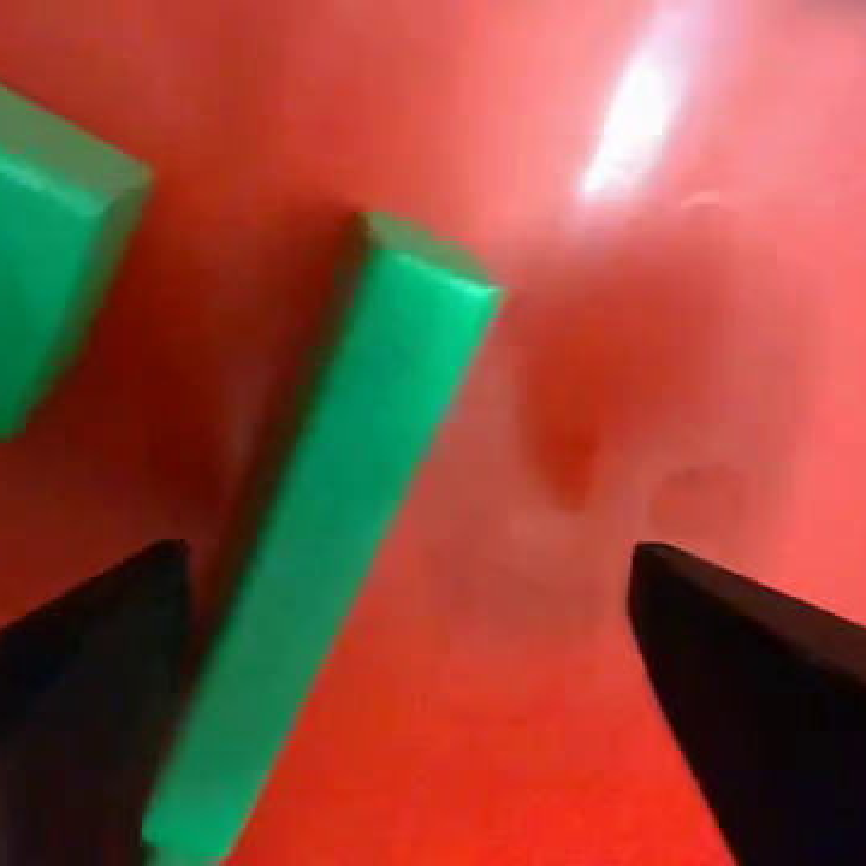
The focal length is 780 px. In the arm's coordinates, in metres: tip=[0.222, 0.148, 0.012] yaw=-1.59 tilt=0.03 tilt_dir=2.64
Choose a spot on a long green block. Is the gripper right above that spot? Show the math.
Long green block: at (316, 542)
Spot straight below the gripper: (405, 515)
Gap right in the image ~ -0.012 m
Gap up in the image ~ 0.013 m, ignoring height (the point only appears below the landing spot because of the viewpoint)
Image right, in the arm's axes = (cos(yaw), sin(yaw)) = (cos(-1.59), sin(-1.59)) = (-0.019, -1.000)
Image up, in the arm's axes = (-sin(yaw), cos(yaw)) = (1.000, -0.019)
Move = gap right * image right + gap up * image up = -0.012 * (-0.019, -1.000) + 0.013 * (1.000, -0.019) = (0.013, 0.012) m
Goal = tip + move = (0.222, 0.148) + (0.013, 0.012) = (0.235, 0.160) m
Length of the move = sqrt(0.013**2 + 0.012**2) = 0.018 m
Lined up (within 0.02 m)? 0.018 < 0.02, so yes
